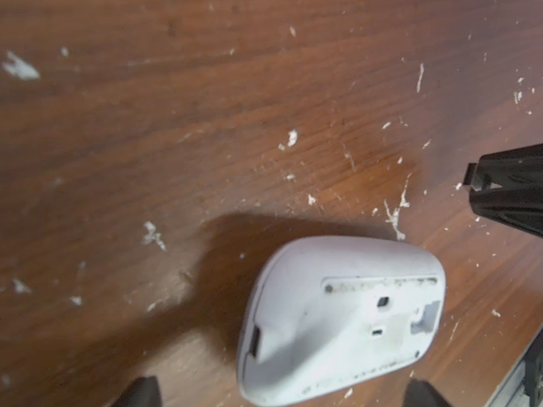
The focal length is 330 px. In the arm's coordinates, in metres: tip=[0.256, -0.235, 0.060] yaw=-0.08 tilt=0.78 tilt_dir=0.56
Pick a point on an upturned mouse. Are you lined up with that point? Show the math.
Upturned mouse: at (343, 321)
Spot straight below the gripper: (257, 365)
Gap right in the image ≈ 0.033 m
Gap up in the image ≈ 0.007 m
Image right, in the arm's axes = (cos(yaw), sin(yaw)) = (cos(-0.08), sin(-0.08)) = (0.997, -0.080)
Image up, in the arm's axes = (-sin(yaw), cos(yaw)) = (0.080, 0.997)
Move = gap right · image right + gap up · image up = 0.033 · (0.997, -0.080) + 0.007 · (0.080, 0.997) = (0.033, 0.004) m
Goal = tip + move = (0.256, -0.235) + (0.033, 0.004) = (0.289, -0.231) m
Distance to move = √(0.033² + 0.004²) = 0.033 m
Lined up (within 0.02 m)? 0.033 ≥ 0.02, so no
